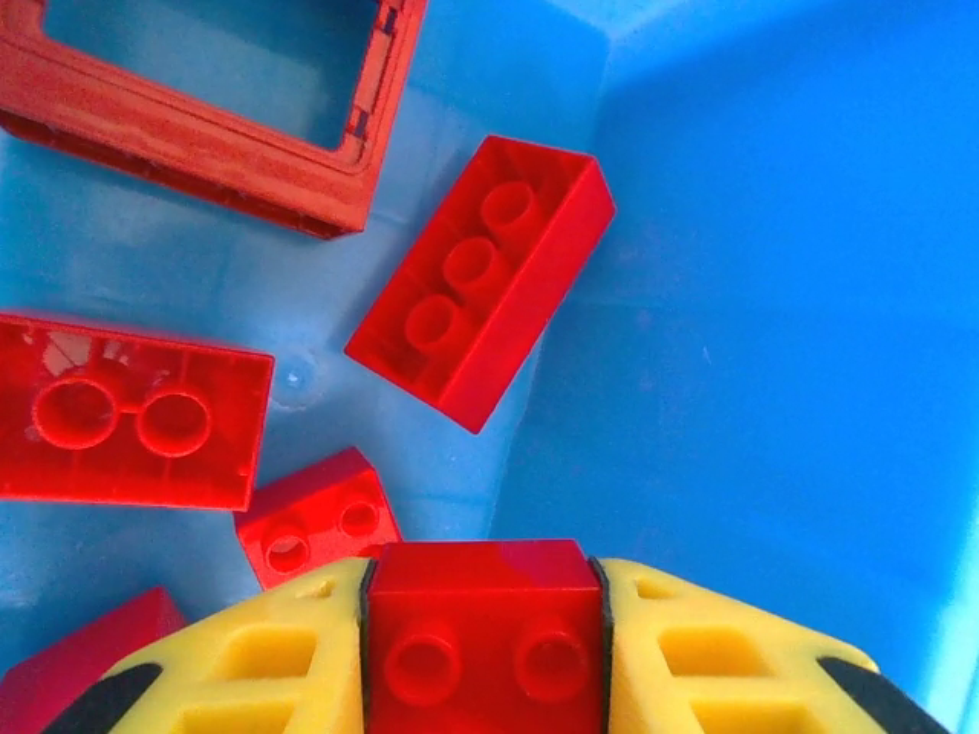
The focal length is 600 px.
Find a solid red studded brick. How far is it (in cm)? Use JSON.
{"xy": [321, 516], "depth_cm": 13.2}
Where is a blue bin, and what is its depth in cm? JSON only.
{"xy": [742, 409], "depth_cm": 11.0}
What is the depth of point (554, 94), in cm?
16.2
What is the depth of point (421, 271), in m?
0.142
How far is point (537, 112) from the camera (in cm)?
16.0
